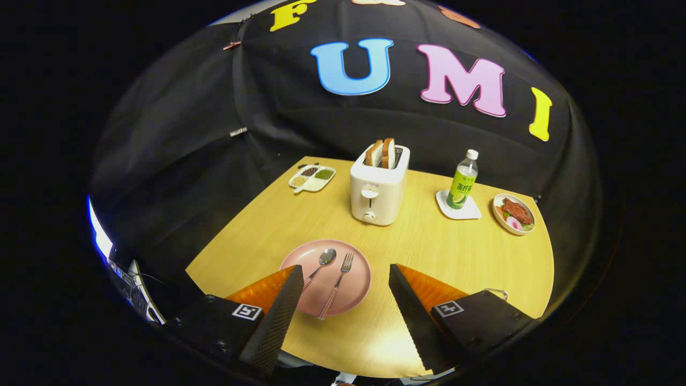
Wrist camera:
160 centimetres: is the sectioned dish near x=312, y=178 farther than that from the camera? no
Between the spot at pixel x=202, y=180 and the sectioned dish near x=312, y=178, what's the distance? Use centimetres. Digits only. 61.9
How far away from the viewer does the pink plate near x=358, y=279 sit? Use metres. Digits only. 0.335
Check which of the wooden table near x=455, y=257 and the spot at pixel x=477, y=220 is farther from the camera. spot at pixel x=477, y=220
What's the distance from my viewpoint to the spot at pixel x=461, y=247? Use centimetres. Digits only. 36.9
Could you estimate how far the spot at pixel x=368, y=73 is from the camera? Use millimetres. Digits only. 497
